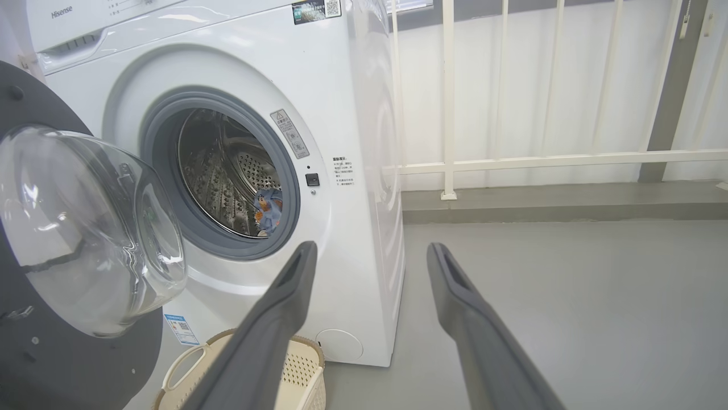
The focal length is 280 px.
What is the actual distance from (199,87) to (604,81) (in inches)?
56.98

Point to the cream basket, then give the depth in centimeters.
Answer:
(301, 370), 61.8 centimeters

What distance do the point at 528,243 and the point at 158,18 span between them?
1.200m

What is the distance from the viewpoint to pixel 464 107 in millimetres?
1270

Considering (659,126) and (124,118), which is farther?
(659,126)

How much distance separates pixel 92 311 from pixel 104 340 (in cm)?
4.2

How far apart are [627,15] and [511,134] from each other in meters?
0.570

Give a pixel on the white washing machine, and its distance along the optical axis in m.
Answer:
(364, 188), 0.450 m

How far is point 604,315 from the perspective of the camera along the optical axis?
27.89 inches

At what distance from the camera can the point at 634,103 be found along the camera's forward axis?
3.619ft

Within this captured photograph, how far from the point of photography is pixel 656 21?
37.54 inches

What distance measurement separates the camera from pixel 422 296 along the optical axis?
34.28 inches

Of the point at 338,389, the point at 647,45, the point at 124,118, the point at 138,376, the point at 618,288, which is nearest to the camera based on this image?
the point at 138,376

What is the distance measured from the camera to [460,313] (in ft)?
0.259

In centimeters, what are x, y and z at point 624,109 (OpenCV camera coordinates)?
(109.7, -49.4, 112.3)

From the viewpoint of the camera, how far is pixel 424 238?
1.188 meters

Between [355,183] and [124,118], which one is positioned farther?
[124,118]

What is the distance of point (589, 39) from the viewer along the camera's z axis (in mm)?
1055

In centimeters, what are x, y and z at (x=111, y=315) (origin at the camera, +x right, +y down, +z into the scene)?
(-29.7, 10.4, 32.1)
